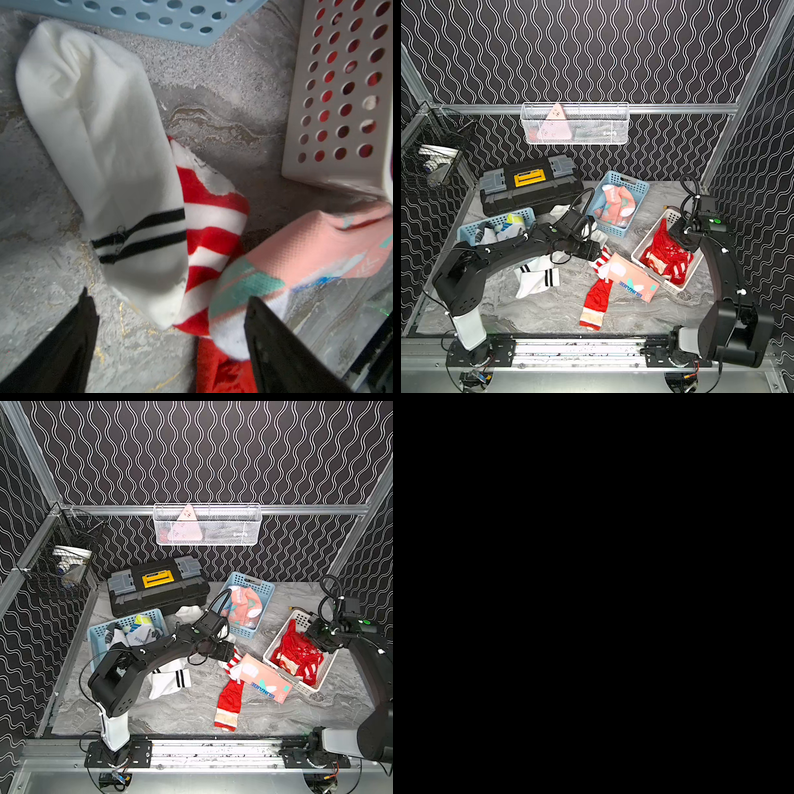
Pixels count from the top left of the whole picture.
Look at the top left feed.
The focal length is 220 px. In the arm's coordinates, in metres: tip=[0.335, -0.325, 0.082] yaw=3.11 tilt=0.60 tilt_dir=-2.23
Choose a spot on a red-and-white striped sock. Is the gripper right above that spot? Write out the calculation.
Red-and-white striped sock: at (213, 218)
Spot straight below the gripper: (159, 291)
Gap right in the picture: about 0.038 m
Gap up in the picture: about 0.033 m
Picture right, in the arm's axes = (cos(yaw), sin(yaw)) = (cos(3.11), sin(3.11)) = (-1.000, 0.032)
Picture up, in the arm's axes = (-sin(yaw), cos(yaw)) = (-0.032, -1.000)
Move = gap right * picture right + gap up * picture up = 0.038 * (-1.000, 0.032) + 0.033 * (-0.032, -1.000) = (-0.039, -0.032) m
Goal = tip + move = (0.335, -0.325) + (-0.039, -0.032) = (0.296, -0.357) m
Distance to move = sqrt((-0.039)^2 + (-0.032)^2) = 0.050 m
Lined up (within 0.02 m)? 0.050 >= 0.02, so no
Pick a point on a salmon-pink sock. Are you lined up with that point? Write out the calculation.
Salmon-pink sock: at (322, 245)
Spot straight below the gripper: (159, 291)
Gap right in the picture: about 0.074 m
Gap up in the picture: about 0.023 m
Picture right, in the arm's axes = (cos(yaw), sin(yaw)) = (cos(3.11), sin(3.11)) = (-1.000, 0.032)
Picture up, in the arm's axes = (-sin(yaw), cos(yaw)) = (-0.032, -1.000)
Move = gap right * picture right + gap up * picture up = 0.074 * (-1.000, 0.032) + 0.023 * (-0.032, -1.000) = (-0.075, -0.021) m
Goal = tip + move = (0.335, -0.325) + (-0.075, -0.021) = (0.260, -0.346) m
Distance to move = sqrt((-0.075)^2 + (-0.021)^2) = 0.078 m
Lined up (within 0.02 m)? 0.078 >= 0.02, so no
